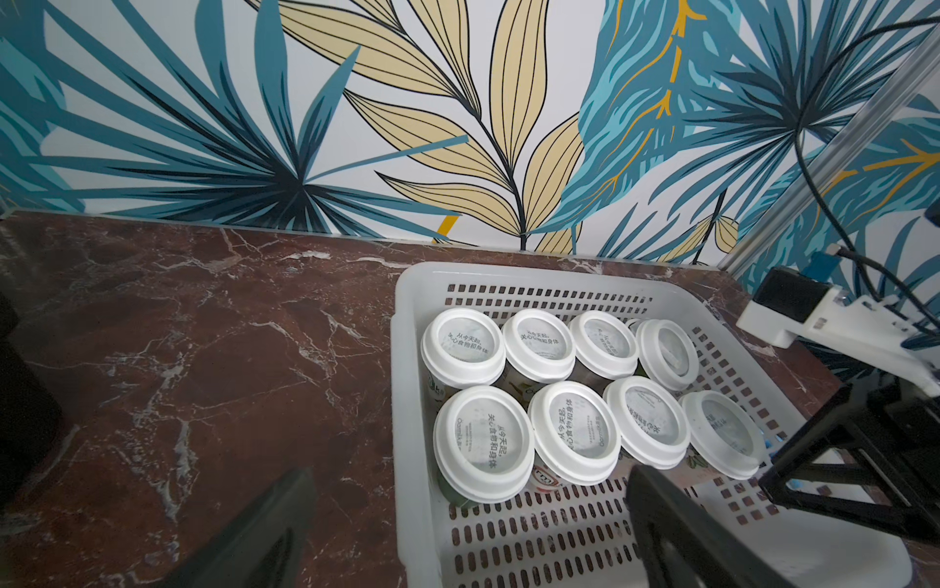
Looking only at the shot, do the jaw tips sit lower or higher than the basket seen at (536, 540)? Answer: In the shot, the jaw tips appear higher than the basket seen at (536, 540).
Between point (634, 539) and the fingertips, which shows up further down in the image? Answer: Point (634, 539) is further down in the image.
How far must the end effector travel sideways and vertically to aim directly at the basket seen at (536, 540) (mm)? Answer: Translate 54 millimeters to the right and 195 millimeters down.
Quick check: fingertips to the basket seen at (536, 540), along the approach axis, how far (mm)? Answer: About 88 millimeters along the axis.
